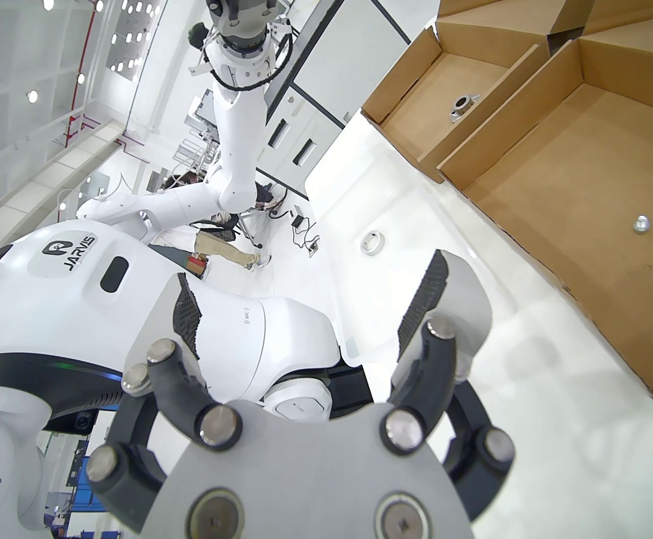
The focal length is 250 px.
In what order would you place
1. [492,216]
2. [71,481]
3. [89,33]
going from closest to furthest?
[492,216] < [71,481] < [89,33]

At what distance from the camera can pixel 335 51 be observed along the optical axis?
78.0cm

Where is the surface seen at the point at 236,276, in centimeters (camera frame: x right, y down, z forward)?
(-112.0, 21.1, 346.2)

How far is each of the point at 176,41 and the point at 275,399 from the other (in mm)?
7352

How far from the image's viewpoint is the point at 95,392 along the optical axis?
335mm

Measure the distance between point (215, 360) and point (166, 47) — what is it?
24.177 ft

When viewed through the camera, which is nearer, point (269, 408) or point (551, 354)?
point (551, 354)

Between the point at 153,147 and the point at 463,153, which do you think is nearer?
the point at 463,153

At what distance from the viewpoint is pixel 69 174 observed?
4.912 m

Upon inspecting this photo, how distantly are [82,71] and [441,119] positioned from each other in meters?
8.050

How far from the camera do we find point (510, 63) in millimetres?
355

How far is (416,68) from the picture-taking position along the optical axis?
1.752 feet

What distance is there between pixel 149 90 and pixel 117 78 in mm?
778

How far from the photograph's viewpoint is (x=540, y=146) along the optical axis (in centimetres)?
29.5

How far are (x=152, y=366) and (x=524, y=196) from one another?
15.87 inches

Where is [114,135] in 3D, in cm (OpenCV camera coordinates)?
(-494.4, -314.1, 577.9)

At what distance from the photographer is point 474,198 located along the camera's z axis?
34.6 centimetres

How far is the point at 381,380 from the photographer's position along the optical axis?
36.9 centimetres

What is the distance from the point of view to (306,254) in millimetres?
1981

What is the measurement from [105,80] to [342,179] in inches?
310.97

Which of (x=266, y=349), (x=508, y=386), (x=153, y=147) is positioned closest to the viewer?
(x=508, y=386)

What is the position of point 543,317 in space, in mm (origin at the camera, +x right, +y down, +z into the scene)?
(245, 59, 243)

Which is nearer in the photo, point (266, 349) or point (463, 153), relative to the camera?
point (463, 153)
